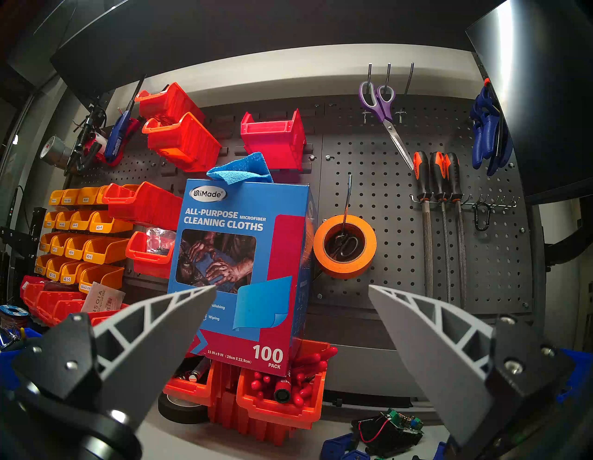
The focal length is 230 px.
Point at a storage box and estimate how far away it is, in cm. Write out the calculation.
Position in the image: (244, 240)
Edge pixels: (229, 363), (251, 182)
Size in the image = √((251 − 229)² + (363 − 182)²) = 182 px
Physical size ≈ 23.2 cm
Distance = focal length × physical size ÷ size in the image = 230 × 23.2 ÷ 182 = 29.3 cm
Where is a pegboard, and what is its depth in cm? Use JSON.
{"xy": [435, 123], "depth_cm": 47.6}
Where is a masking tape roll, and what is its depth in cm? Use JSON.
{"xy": [344, 270], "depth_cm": 37.8}
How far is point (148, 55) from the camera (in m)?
0.60
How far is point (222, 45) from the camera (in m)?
0.58
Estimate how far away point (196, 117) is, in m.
0.57
